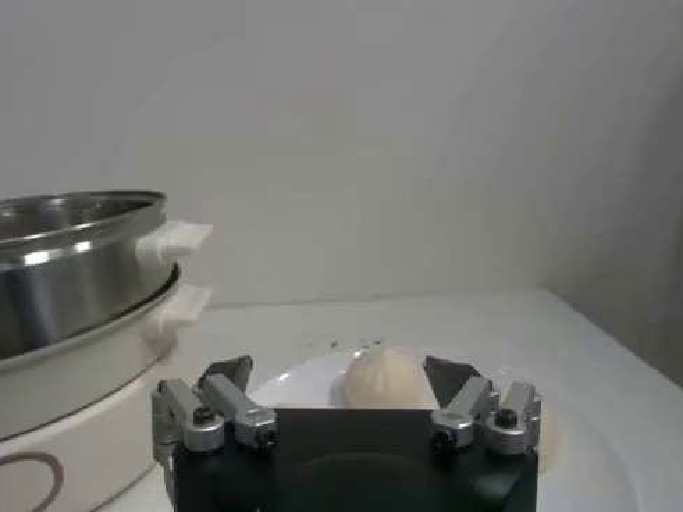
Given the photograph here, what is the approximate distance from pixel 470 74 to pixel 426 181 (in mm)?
161

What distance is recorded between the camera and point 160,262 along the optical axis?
0.348m

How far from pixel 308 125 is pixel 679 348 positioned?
725mm

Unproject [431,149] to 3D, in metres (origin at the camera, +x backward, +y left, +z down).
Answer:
(-0.682, -0.133, -0.157)

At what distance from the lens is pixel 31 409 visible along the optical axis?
0.953ft

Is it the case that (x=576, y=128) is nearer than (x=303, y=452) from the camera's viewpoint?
No

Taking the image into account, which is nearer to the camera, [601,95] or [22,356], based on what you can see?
[22,356]

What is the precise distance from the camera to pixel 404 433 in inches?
6.02

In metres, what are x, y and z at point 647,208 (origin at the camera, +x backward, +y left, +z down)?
(-0.727, -0.474, -0.074)

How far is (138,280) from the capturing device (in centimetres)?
34.1

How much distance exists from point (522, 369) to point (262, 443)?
1.550 ft

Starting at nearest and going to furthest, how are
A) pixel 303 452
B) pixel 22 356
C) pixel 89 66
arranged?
pixel 303 452, pixel 22 356, pixel 89 66

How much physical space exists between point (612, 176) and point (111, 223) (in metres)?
0.704

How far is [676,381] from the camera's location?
0.815 metres

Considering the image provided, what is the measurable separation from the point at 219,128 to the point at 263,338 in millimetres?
309

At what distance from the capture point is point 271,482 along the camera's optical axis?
0.127m

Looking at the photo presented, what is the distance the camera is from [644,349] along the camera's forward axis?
796mm

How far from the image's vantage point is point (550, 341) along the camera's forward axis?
0.615m

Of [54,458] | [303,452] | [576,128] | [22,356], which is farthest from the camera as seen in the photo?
[576,128]

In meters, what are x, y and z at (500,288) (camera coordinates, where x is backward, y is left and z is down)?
(-0.754, -0.257, 0.053)

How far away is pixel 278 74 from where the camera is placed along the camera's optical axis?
63.8 centimetres

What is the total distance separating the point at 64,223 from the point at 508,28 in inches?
24.59

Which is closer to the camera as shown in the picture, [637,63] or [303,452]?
[303,452]
